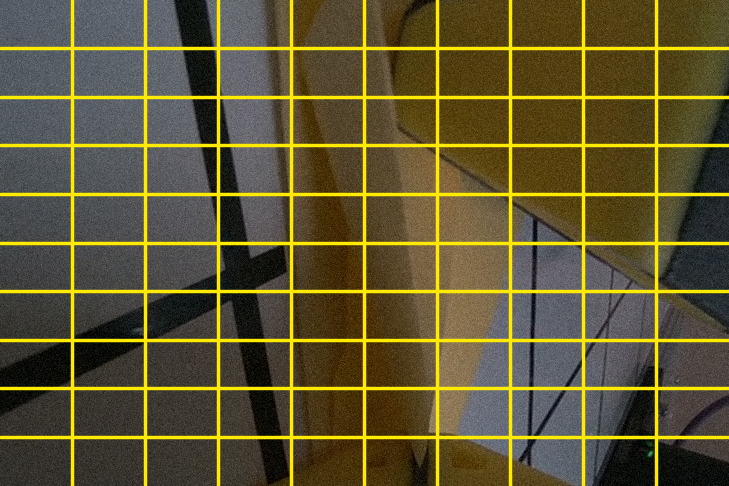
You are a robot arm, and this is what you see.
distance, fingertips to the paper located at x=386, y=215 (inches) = 2
